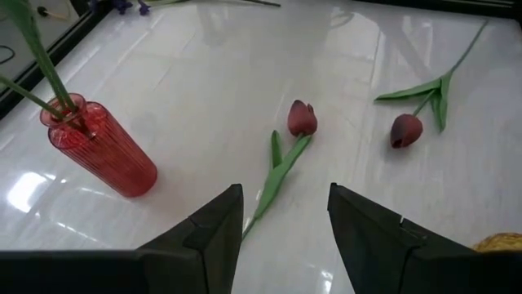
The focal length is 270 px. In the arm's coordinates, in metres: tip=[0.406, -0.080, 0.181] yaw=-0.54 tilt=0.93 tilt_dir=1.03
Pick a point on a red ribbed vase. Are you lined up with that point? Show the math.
Red ribbed vase: at (103, 147)
Going straight down, the gripper lands at: (276, 271)
Offset right in the image ≈ -0.158 m
Offset up in the image ≈ 0.091 m
Image right, in the arm's axes = (cos(yaw), sin(yaw)) = (cos(-0.54), sin(-0.54)) = (0.858, -0.514)
Image up, in the arm's axes = (-sin(yaw), cos(yaw)) = (0.514, 0.858)
Move = offset right × image right + offset up × image up = -0.158 × (0.858, -0.514) + 0.091 × (0.514, 0.858) = (-0.089, 0.159) m
Goal = tip + move = (0.406, -0.080) + (-0.089, 0.159) = (0.317, 0.079) m
Distance to move = √((-0.089)² + 0.159²) = 0.182 m
Lined up (within 0.02 m)? 0.182 ≥ 0.02, so no
